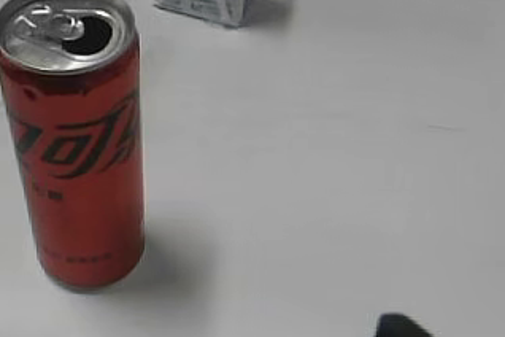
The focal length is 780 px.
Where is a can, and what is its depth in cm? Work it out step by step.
Pixel: (67, 38)
Opposite edges: (14, 137), (139, 134)
Size in the image = sqrt((139 - 14)^2 + (137 - 134)^2) = 125 px
Real size: about 4.9 cm
Distance from the camera = focal length * real size / size in the image = 780 * 4.9 / 125 = 30.6 cm
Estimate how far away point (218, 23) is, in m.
0.509
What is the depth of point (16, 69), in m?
0.270
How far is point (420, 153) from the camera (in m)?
0.434
